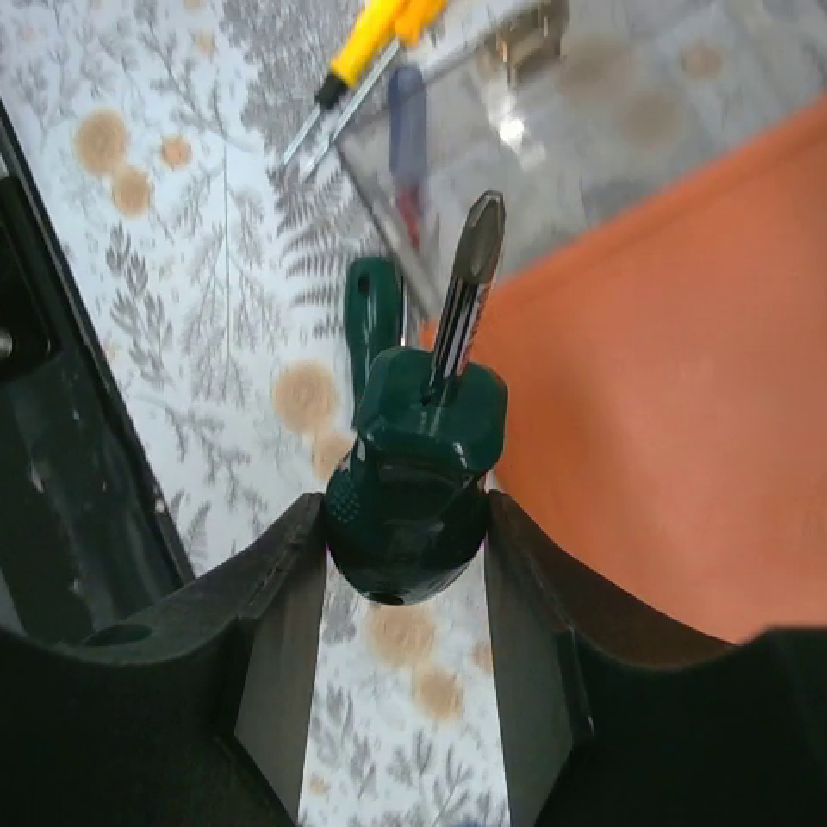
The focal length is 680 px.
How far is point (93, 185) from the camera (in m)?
0.433
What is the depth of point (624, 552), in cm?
21.9
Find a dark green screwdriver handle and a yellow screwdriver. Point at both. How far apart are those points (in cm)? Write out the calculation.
Dark green screwdriver handle: at (373, 309), depth ~ 36.0 cm
Yellow screwdriver: at (391, 33), depth ~ 37.4 cm
Difference across the image ~ 15.7 cm
Depth difference = 37.4 - 36.0 = 1.4 cm
Straight-line distance = sqrt(difference across the image**2 + depth difference**2) = sqrt(15.7**2 + 1.4**2) = 15.8 cm
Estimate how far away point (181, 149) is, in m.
0.417
